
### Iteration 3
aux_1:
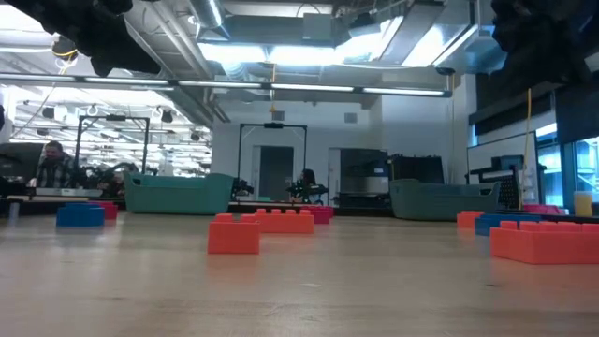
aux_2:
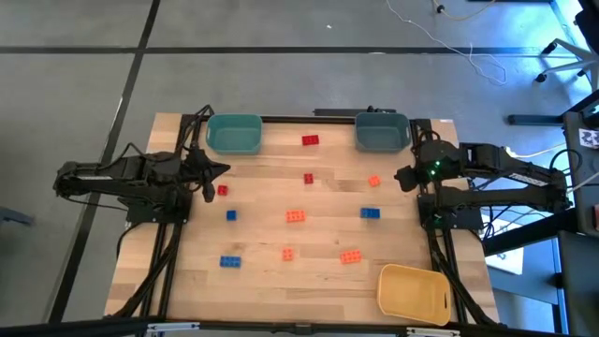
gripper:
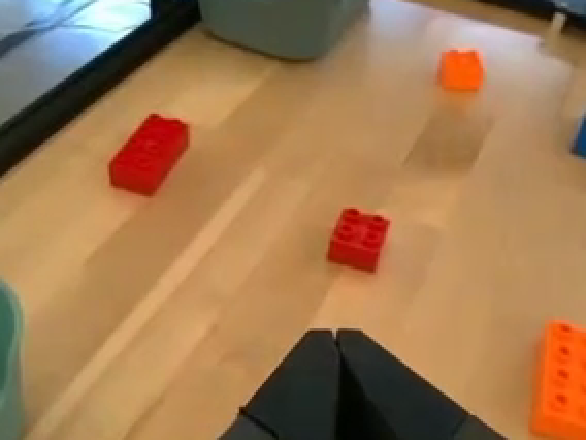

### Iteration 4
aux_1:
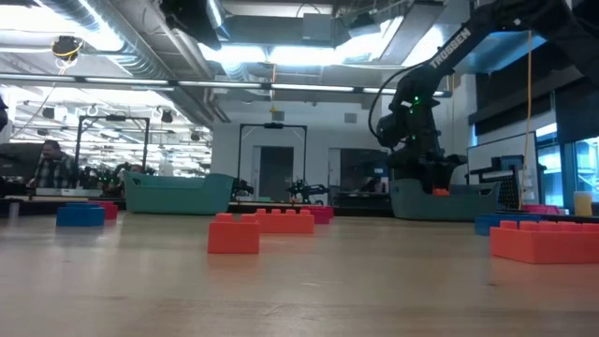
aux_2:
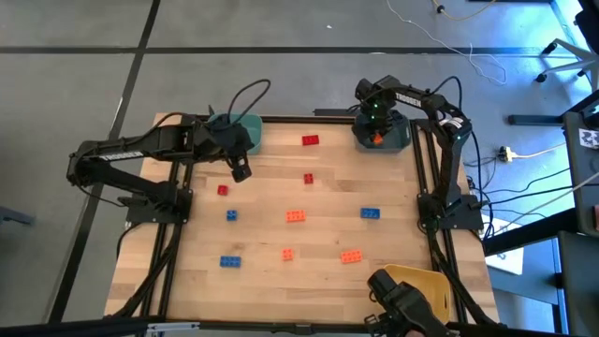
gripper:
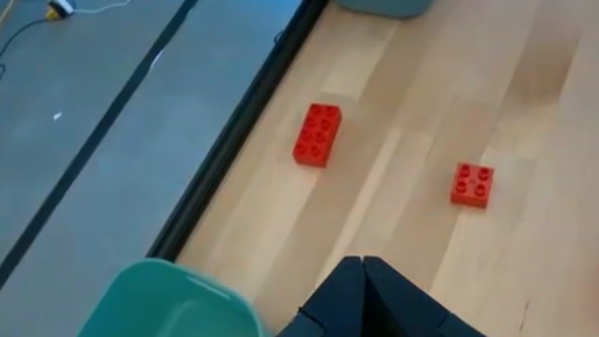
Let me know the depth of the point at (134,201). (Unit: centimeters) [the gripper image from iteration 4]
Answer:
157.9
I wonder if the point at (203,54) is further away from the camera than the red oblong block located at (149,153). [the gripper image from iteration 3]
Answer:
yes
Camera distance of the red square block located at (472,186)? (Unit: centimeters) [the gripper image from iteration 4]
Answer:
38.1
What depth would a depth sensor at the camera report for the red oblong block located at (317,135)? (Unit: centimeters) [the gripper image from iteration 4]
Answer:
45.4
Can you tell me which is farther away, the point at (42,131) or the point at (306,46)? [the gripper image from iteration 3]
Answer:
point at (306,46)
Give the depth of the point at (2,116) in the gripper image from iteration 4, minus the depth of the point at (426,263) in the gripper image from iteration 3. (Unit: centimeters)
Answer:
162.1
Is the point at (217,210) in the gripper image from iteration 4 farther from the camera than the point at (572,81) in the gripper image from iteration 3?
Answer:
no
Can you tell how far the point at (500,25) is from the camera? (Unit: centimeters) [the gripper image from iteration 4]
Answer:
48.4
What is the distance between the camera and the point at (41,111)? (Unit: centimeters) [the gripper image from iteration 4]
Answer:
199.4
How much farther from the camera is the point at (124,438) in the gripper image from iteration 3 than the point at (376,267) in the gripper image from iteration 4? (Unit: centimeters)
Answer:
23.1
